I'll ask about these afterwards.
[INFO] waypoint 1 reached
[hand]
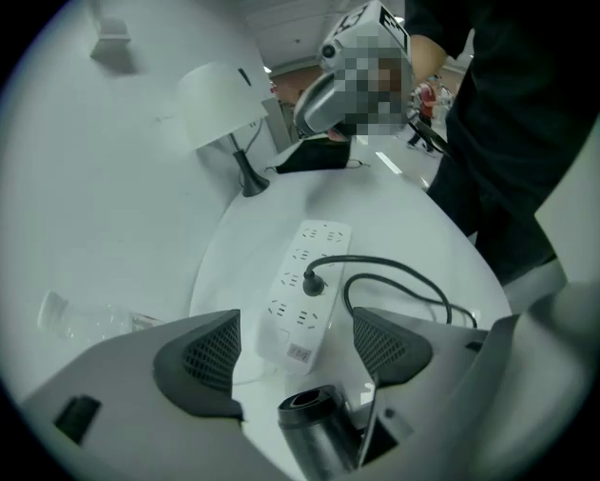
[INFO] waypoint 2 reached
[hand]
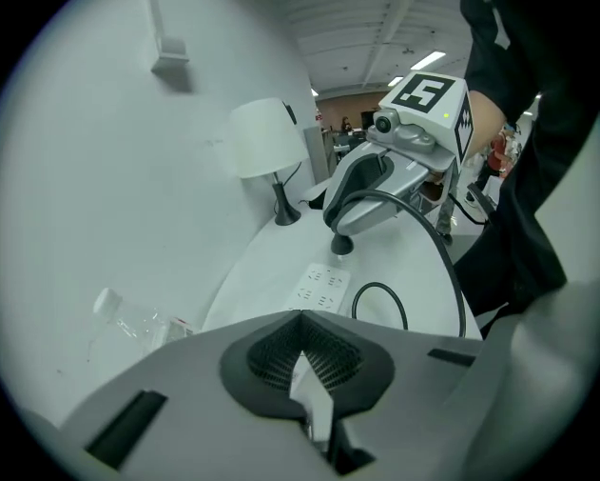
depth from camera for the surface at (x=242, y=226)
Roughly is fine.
0.43 m

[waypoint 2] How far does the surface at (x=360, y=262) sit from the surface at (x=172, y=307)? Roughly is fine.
0.41 m

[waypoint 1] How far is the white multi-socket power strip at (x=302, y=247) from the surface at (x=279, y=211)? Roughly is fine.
0.15 m

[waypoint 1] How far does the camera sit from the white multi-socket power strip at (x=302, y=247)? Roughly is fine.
0.23 m

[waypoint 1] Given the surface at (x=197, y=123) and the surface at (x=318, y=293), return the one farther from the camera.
the surface at (x=197, y=123)

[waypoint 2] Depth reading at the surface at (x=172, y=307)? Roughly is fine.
0.22 m

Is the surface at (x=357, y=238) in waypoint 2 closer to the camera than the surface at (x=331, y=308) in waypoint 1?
nope

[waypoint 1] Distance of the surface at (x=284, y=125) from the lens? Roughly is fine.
0.94 m

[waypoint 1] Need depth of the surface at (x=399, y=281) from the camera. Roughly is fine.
0.18 m

